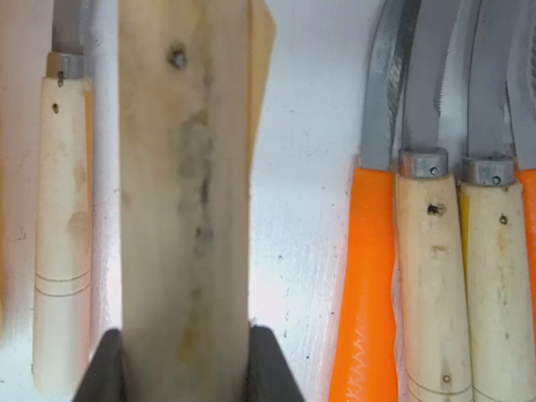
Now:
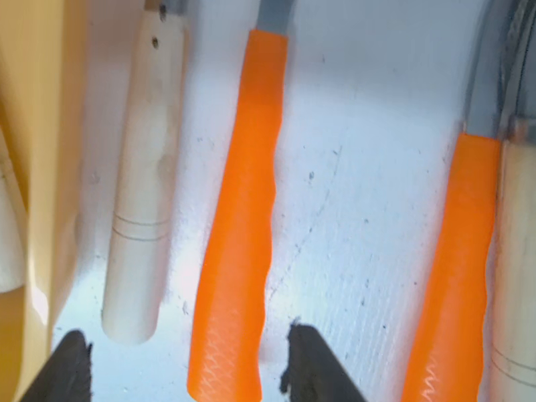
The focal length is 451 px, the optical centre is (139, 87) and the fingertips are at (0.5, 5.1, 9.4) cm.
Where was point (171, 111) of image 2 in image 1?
[79, 170]
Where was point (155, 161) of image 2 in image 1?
[66, 220]
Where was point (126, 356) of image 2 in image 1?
out of view
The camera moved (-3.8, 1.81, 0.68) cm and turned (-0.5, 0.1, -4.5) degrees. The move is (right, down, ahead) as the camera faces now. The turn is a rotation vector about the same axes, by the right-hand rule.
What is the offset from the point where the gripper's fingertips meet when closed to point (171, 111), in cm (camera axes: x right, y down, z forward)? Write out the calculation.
Same point in image 1: (79, 170)
Lens distortion: small
Corrected for the turn = (79, 170) rotated by (0.5, -0.1, 4.5) degrees = (72, 161)
Disparity in x = 72 - 171 = -99 px
Pixels from centre = 72 - 139 = -67 px
Depth = (focal length × move right - pixels from centre × move ahead) / disparity = (451 × (-3.8) - (-67) × 0.68) / (-99) = (-1713.8 - (-45.56)) / (-99) = -1668.24 / (-99) = 16.9 cm
Right of the camera = (x - centre x) × depth / focal length = (171 - 139) × 16.9 / 451 = 1.2 cm
Down from the camera = (y - centre y) × depth / focal length = (111 - 87) × 16.9 / 451 = 0.9 cm
Offset = (right, down, depth) - fingertips = (1.2, 0.9, 16.9) - (0.5, 5.1, 9.4) = (0.7, -4.2, 7.5) cm
Would closing now pinch that exact spot? no
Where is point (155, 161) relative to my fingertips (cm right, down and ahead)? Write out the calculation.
Same point in image 1: (66, 220)
Lens distortion: small
Corrected for the turn = (66, 220) rotated by (0.5, -0.1, 4.5) degrees = (55, 210)
Disparity in x = 55 - 155 = -100 px
Pixels from centre = 55 - 139 = -84 px
Depth = (focal length × move right - pixels from centre × move ahead) / disparity = (451 × (-3.8) - (-84) × 0.68) / (-100) = (-1713.8 - (-57.12)) / (-100) = -1656.68 / (-100) = 16.6 cm
Right of the camera ≈ 0.6 cm
Down from the camera ≈ 2.5 cm
Offset = (right, down, depth) - fingertips = (0.6, 2.5, 16.6) - (0.5, 5.1, 9.4) = (0.1, -2.6, 7.2) cm
Would closing now pinch that exact spot? no
